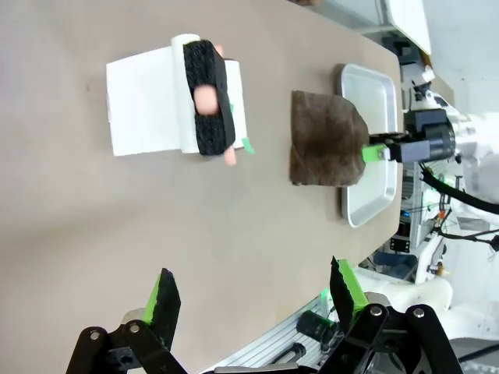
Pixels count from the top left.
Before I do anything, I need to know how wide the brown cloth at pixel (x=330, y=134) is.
12.9 cm
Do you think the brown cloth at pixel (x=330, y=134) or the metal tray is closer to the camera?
the brown cloth
